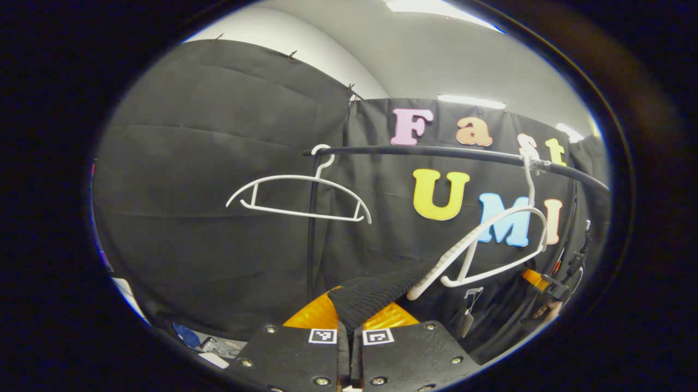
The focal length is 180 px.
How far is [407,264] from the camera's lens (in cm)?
92.4

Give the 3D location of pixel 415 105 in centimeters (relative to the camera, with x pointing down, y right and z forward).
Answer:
(-77.3, 48.5, 102.6)

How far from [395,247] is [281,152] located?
0.894 m

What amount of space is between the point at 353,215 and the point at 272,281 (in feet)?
2.220

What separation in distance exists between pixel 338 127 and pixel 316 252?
1005 millimetres

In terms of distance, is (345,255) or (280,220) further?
(345,255)

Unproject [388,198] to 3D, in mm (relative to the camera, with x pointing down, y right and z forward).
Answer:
(1, 237, 1024)

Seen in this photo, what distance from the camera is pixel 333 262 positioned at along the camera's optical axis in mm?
1109

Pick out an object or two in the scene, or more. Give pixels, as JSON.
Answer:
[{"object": "black knit garment", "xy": [377, 294]}, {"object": "white plastic hanger", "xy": [491, 245]}]

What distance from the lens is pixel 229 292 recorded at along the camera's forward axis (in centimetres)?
62.4

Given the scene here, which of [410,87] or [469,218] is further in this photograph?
[410,87]

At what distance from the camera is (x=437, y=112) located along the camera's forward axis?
95.3 cm

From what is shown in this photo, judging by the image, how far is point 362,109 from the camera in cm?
118.8

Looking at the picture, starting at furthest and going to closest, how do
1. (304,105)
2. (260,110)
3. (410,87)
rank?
1. (410,87)
2. (304,105)
3. (260,110)

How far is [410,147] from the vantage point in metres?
0.286

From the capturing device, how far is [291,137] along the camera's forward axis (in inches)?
34.88

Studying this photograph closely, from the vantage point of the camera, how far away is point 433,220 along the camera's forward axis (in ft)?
2.940

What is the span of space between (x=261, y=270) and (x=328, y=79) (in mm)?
1565
